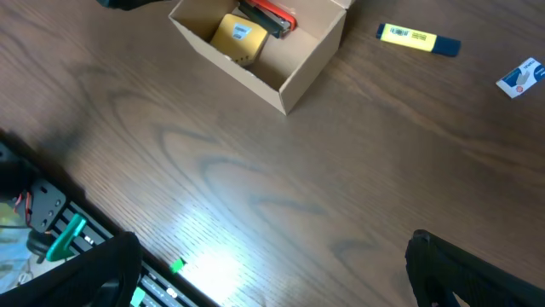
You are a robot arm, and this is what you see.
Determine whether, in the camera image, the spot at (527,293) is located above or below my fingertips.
In the camera image, the spot at (527,293) is below the fingertips.

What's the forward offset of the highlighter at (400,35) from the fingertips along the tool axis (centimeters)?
Something like 37.4 cm.

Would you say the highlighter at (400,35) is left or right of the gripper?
My answer: right.

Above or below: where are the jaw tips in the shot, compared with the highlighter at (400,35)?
In the shot, the jaw tips are below the highlighter at (400,35).

